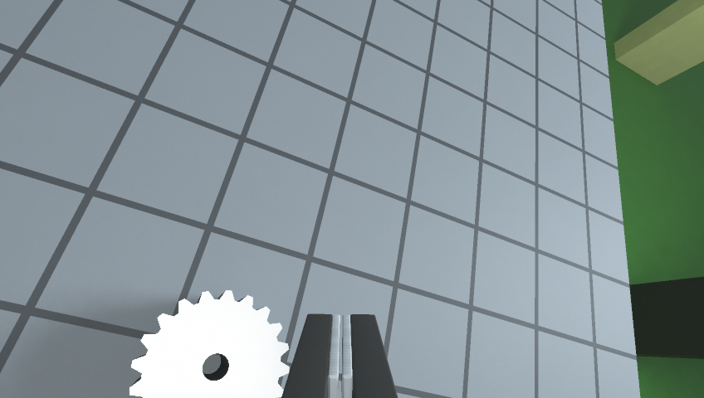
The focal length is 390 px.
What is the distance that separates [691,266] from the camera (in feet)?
5.598

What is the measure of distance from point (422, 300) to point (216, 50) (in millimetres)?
131

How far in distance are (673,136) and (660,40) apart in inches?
19.66

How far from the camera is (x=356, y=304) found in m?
0.146

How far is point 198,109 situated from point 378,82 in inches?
3.32

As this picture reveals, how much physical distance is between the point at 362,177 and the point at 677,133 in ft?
8.348

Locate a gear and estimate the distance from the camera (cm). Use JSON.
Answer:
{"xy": [206, 337], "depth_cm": 10.3}

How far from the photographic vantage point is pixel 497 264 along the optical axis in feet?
0.589

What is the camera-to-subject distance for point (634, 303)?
1.277 m

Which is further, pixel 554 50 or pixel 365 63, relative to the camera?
pixel 554 50

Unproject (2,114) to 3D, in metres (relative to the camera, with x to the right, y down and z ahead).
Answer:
(-0.108, -0.026, 0.120)

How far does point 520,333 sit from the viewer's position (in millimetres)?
172

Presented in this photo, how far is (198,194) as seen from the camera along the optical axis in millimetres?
136

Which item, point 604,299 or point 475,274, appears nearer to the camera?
point 475,274

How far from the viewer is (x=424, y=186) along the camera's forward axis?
177 millimetres

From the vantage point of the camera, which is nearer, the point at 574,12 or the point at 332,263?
the point at 332,263

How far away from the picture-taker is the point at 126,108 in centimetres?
13.5

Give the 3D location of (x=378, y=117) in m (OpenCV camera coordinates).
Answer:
(0.012, -0.038, 0.179)
